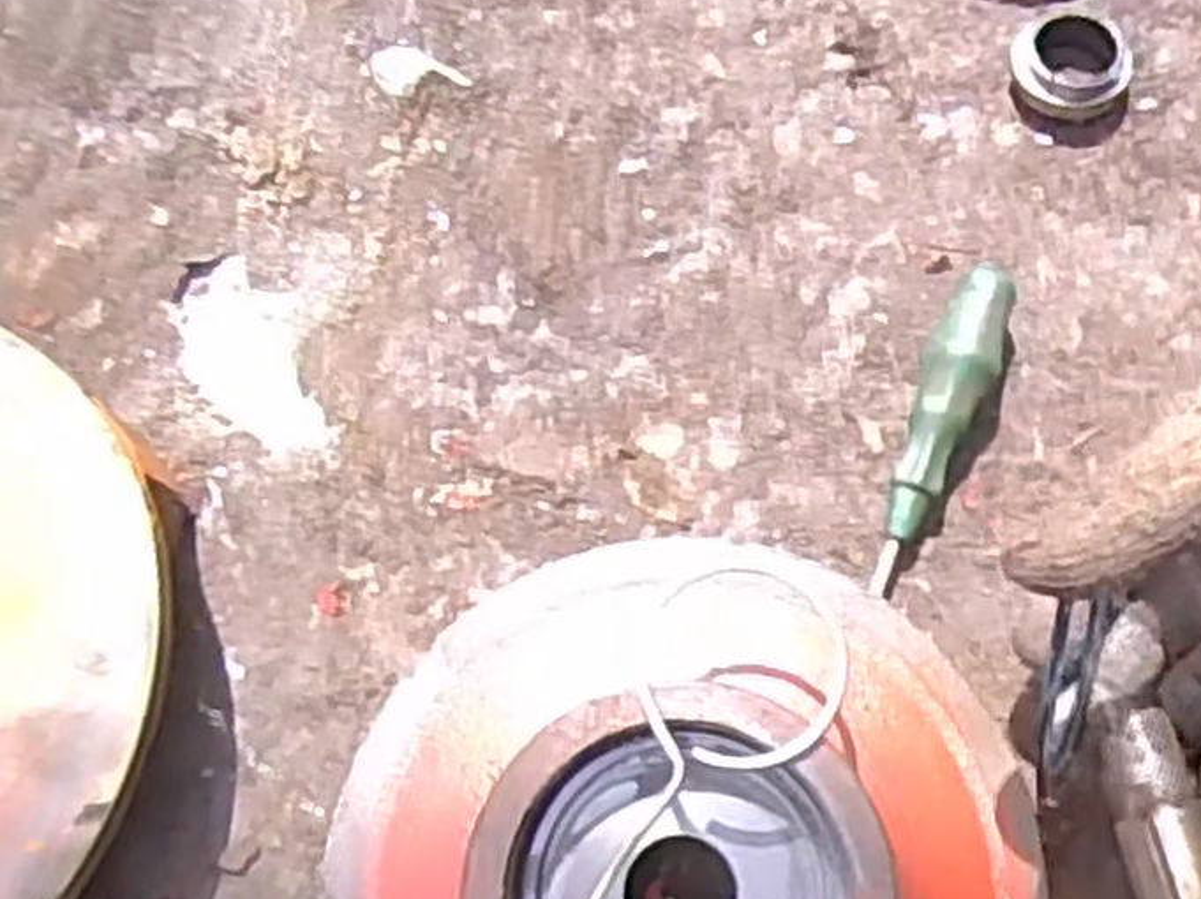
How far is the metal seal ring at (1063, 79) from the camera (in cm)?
48.1
